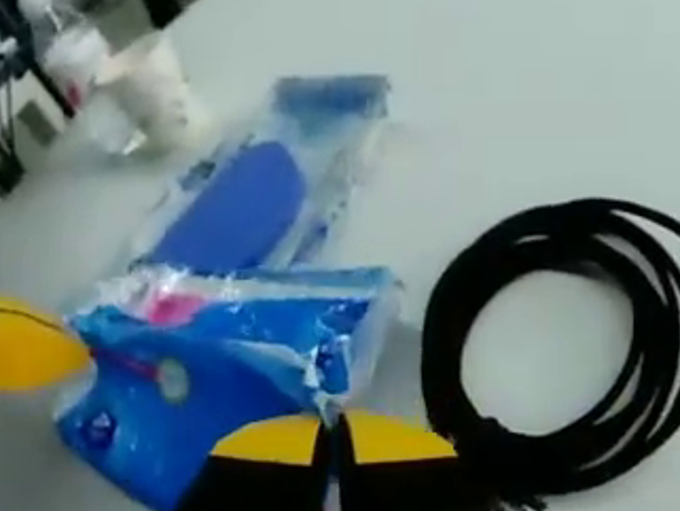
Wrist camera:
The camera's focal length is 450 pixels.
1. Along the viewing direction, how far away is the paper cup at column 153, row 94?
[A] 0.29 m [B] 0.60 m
A
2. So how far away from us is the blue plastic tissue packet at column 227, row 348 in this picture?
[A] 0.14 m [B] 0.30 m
A
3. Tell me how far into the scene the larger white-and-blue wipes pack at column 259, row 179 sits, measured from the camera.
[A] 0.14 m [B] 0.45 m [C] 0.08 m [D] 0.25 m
D
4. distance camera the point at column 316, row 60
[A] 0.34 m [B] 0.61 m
A
